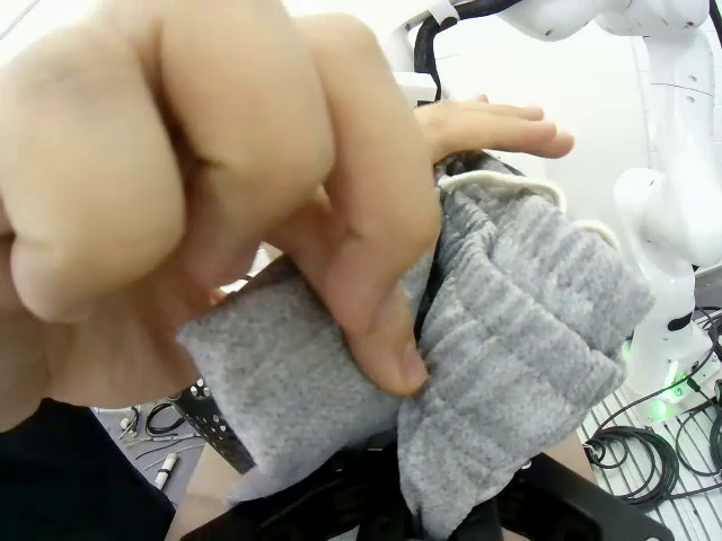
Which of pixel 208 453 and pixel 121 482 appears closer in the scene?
pixel 121 482

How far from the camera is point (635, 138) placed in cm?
147.1

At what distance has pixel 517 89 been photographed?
1.50 meters

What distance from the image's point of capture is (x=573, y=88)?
1.44m

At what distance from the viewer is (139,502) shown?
0.49 metres

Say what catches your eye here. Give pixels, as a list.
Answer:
- grey fabric [530, 327]

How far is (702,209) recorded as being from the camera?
15.93 inches

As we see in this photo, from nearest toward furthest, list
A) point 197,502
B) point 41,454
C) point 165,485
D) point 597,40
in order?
point 41,454
point 197,502
point 597,40
point 165,485

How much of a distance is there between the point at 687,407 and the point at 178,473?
76.83 inches

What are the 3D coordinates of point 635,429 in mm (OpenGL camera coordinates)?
(467, -261, -544)

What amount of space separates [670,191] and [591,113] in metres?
1.30

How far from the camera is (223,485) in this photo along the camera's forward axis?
1.768 ft

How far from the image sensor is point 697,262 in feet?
1.45

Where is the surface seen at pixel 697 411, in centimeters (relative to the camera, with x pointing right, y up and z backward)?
(60.0, -24.2, -51.4)

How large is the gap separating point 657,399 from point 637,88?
1493 millimetres

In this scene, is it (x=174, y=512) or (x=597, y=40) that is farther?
(x=597, y=40)

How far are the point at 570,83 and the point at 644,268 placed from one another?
4.190ft

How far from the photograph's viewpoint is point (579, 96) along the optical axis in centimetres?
144.8
